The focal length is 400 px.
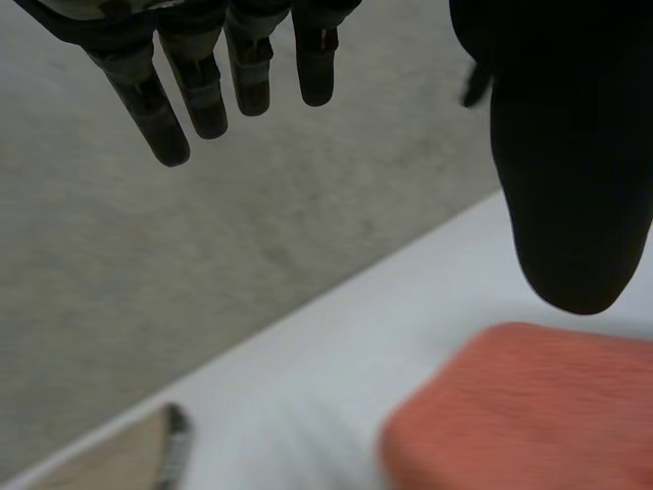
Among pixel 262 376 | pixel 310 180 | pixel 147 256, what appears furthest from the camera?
pixel 310 180

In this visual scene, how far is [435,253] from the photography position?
67.6cm

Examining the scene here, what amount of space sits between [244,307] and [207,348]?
88 millimetres

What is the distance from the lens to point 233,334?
668 millimetres

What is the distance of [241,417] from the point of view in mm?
449

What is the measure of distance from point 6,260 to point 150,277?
7.18 inches

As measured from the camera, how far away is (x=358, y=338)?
504 millimetres

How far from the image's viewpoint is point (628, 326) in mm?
325

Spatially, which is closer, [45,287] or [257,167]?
[45,287]

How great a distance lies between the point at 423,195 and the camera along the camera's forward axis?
2.635 feet

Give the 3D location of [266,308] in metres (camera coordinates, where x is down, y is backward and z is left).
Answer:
(0.104, -0.690, 0.104)

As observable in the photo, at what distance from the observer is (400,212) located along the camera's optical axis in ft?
2.571

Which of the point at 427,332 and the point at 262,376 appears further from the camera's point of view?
the point at 262,376

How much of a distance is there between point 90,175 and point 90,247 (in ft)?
0.344

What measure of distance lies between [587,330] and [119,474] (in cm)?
45.8

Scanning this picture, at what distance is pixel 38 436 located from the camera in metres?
0.567

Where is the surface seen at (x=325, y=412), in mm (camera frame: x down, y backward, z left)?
(160, -389, 1)

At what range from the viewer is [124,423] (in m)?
0.575

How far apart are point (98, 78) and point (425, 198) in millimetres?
595

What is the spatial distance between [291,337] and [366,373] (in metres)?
0.204

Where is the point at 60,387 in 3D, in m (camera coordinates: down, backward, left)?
(0.201, -0.574, 0.386)

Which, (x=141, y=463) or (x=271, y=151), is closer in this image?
(x=141, y=463)

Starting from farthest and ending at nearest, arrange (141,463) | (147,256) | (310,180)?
(310,180), (147,256), (141,463)
